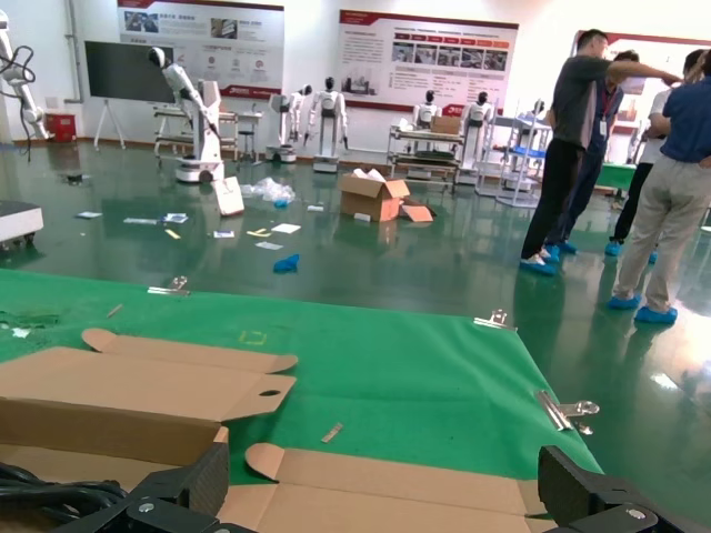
Question: Could you estimate how far the surface at (x=327, y=241) is from the camera? Measure in feet. Leave out the unit.
Answer: 12.0

Question: Camera-to-surface at (x=426, y=76) range? Measure in feet. Leave out the unit.
Answer: 19.6

Question: Is the surface at (x=511, y=112) in front of the surface at (x=284, y=337), as seen from the camera?
Answer: No

Question: How long would a straight line from the surface at (x=327, y=241) to the surface at (x=467, y=267) be? Measure in feet. Leave out the unit.
Answer: 3.8

